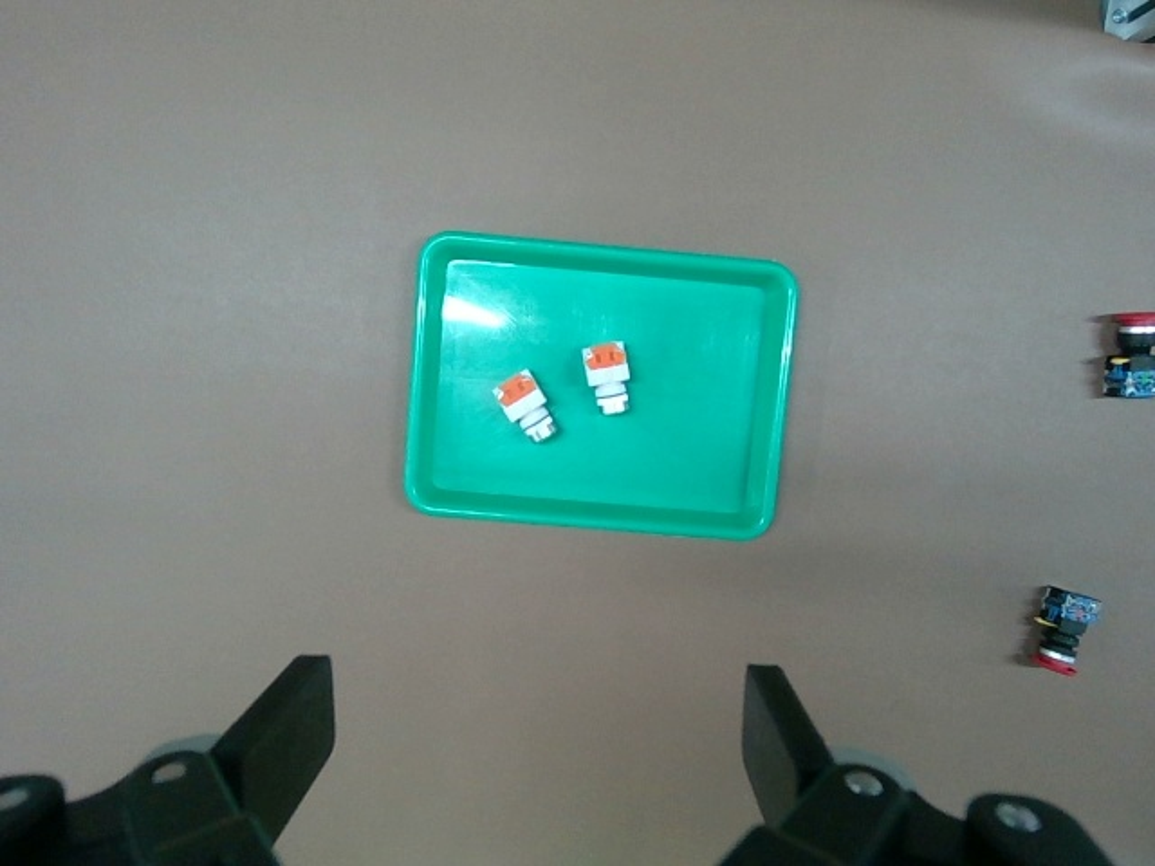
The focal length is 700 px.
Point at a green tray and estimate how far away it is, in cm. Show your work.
Position in the image: (683, 464)
Edge pixels: (413, 370), (785, 403)
Span in pixels = √((785 − 413)² + (403 − 370)²) = 373 px
True span ≈ 33.8 cm
Distance = focal length × true span / span in pixels = 700 × 33.8 / 373 = 63.4 cm
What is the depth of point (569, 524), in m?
0.64
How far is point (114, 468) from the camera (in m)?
0.65
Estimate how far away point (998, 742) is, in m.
0.70
